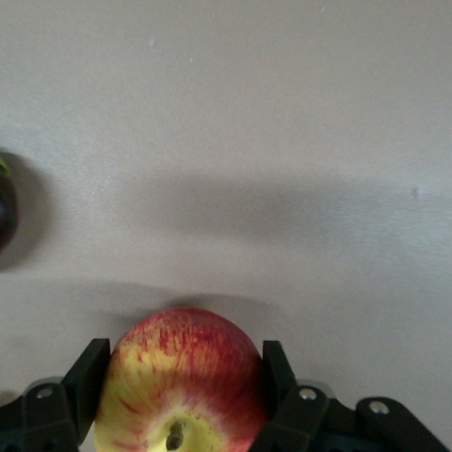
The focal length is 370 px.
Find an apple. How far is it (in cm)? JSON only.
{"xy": [183, 386], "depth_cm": 12.1}
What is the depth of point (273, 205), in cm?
19.6
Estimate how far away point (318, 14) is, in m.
0.186
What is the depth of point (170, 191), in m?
0.191
